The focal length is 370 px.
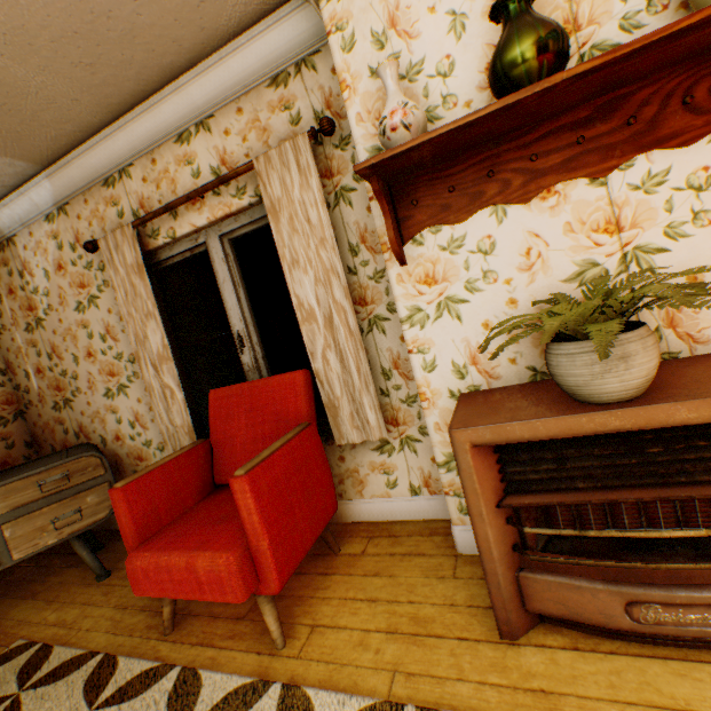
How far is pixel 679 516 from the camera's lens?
1.35 metres

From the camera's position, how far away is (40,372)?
12.0ft

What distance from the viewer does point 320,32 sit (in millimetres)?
2064

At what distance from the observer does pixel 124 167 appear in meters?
2.79

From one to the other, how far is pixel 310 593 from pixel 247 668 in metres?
0.45

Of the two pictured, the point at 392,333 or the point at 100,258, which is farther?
the point at 100,258

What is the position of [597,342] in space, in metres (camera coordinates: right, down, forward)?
(0.66, -0.03, 1.00)

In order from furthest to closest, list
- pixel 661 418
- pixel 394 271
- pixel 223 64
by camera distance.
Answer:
pixel 223 64 → pixel 394 271 → pixel 661 418

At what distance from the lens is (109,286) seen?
122 inches

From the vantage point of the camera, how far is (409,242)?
1.83m

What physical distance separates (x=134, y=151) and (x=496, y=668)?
3.67 meters

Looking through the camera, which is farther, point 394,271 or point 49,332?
point 49,332

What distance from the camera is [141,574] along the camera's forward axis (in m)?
1.85

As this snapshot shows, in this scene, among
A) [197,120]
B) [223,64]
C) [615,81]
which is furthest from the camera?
[197,120]

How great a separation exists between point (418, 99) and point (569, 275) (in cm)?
106

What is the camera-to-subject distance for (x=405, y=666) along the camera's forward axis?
1491 mm

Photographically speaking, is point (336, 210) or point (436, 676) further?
point (336, 210)

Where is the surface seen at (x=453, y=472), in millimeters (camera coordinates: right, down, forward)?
(531, 628, 1975)

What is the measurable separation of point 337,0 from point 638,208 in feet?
5.49

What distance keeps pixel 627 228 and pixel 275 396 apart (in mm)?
2058

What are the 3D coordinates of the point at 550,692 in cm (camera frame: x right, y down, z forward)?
(67, 116, 127)

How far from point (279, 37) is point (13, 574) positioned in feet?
15.7

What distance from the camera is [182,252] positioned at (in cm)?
287
